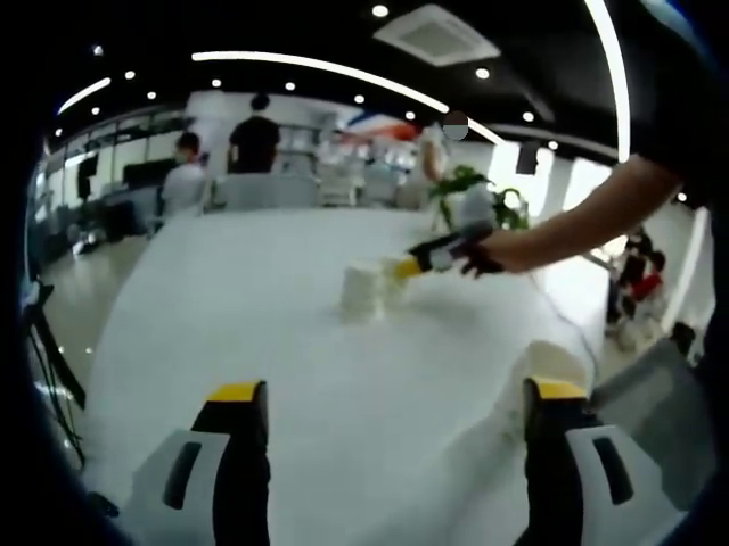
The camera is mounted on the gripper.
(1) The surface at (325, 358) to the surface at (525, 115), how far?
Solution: 187.4 inches.
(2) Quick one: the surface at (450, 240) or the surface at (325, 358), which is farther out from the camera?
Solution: The surface at (450, 240).
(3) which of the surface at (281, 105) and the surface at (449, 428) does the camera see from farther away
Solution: The surface at (281, 105).
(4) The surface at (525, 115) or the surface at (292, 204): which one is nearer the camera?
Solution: The surface at (292, 204).
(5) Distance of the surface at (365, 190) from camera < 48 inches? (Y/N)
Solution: N.
